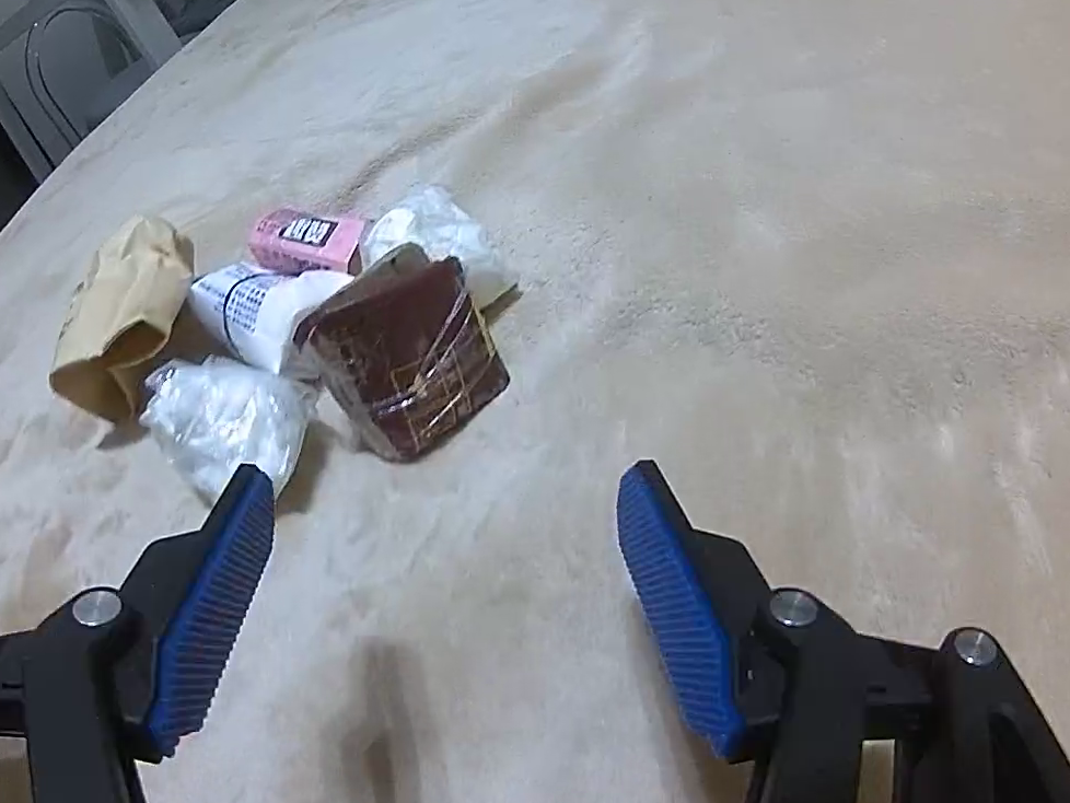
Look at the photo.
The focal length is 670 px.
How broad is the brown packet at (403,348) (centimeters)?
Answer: approximately 5.4 cm
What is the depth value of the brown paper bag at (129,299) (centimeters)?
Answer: approximately 26.5 cm
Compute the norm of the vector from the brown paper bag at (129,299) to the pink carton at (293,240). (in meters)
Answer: approximately 0.076 m
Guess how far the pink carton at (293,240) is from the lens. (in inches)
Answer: approximately 11.2 in
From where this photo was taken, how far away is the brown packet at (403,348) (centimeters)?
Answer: approximately 20.7 cm
